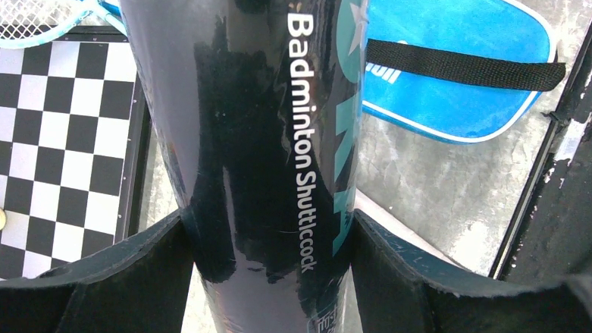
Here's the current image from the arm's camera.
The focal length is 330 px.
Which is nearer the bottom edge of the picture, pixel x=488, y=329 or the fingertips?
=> Pixel x=488, y=329
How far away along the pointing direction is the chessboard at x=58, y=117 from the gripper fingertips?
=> ~6.5 in
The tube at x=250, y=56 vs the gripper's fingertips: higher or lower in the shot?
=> Higher
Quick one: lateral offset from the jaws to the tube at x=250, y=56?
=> Left by 0.1 in
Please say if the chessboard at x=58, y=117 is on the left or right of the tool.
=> Left
